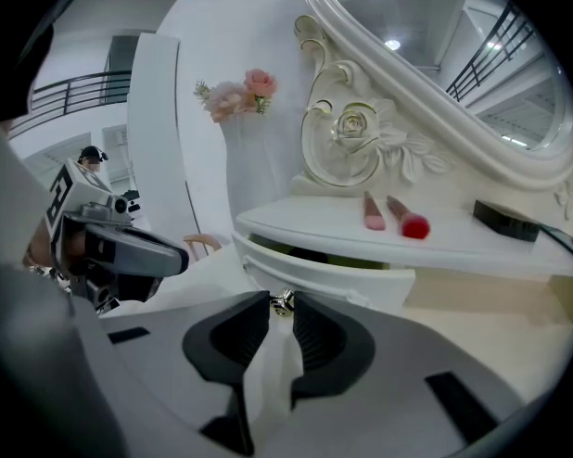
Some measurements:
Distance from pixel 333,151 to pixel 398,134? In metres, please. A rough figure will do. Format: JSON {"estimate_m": 0.09}
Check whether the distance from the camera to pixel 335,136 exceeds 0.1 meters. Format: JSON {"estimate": true}
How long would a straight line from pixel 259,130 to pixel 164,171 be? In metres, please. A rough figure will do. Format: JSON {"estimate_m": 0.67}
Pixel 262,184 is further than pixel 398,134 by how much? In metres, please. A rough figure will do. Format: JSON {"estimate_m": 0.09}
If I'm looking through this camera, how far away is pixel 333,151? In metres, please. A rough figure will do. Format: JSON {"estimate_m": 0.18}
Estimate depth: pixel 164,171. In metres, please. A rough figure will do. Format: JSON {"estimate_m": 0.54}
